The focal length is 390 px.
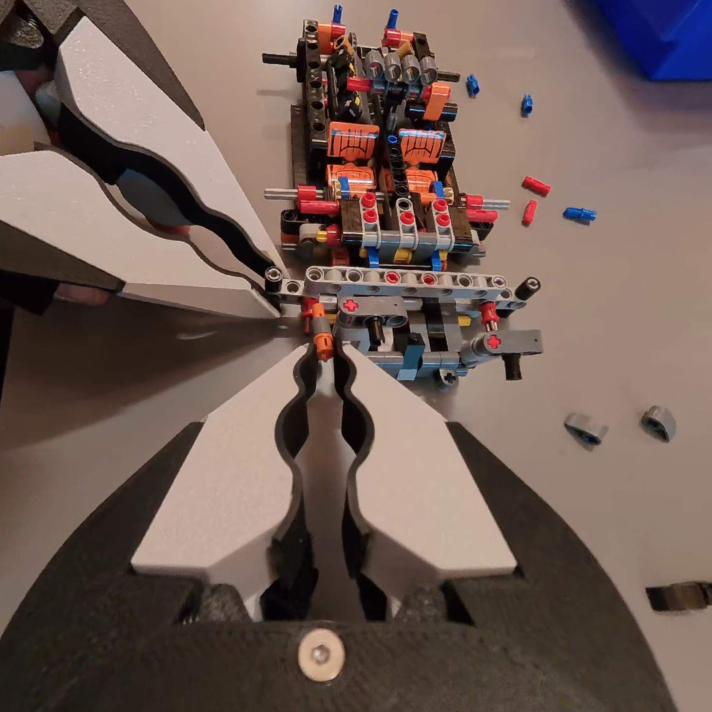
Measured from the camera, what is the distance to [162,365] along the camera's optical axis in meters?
0.163

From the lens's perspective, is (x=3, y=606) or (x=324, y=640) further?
(x=3, y=606)

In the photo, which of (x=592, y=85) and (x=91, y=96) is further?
(x=592, y=85)

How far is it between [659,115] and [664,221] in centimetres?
9.7

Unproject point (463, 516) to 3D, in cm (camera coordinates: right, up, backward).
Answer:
(1.9, -3.0, -7.2)

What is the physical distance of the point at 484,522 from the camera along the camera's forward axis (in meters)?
0.071

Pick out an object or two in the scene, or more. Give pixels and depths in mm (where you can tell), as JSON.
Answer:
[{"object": "orange pin", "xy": [322, 344]}, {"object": "blue bin", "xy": [679, 8], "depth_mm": 267}, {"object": "long light-grey beam", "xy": [405, 279], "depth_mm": 169}]

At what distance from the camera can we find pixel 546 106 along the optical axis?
0.922ft

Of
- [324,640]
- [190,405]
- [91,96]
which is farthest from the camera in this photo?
[190,405]

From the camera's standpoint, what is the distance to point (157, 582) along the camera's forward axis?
0.056 m

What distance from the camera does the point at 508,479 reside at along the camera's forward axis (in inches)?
3.16

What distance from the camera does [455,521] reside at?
0.071 meters

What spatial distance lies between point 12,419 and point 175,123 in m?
0.127

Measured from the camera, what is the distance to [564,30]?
324 mm

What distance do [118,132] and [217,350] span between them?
83mm

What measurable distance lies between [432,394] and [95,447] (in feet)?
0.461

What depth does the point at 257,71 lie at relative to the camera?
25.6 centimetres

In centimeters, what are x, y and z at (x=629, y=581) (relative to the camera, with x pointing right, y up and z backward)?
(10.5, -8.8, -15.4)
